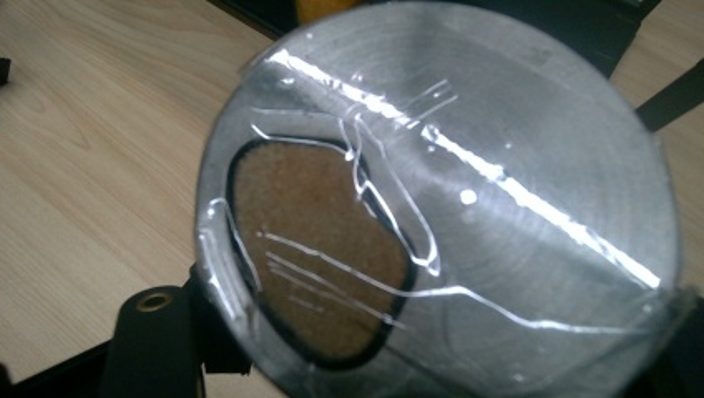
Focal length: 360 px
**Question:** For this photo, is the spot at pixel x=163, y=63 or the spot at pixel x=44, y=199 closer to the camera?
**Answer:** the spot at pixel x=44, y=199

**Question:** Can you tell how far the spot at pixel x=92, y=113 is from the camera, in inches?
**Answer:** 10.6 inches

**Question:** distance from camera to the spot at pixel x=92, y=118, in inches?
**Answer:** 10.6 inches

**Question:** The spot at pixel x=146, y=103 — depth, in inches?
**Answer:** 10.8 inches

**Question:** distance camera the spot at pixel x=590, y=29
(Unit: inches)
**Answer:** 11.8 inches

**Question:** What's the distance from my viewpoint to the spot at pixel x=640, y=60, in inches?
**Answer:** 12.1 inches

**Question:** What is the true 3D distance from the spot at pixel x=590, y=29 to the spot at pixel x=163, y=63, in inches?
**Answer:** 13.9 inches

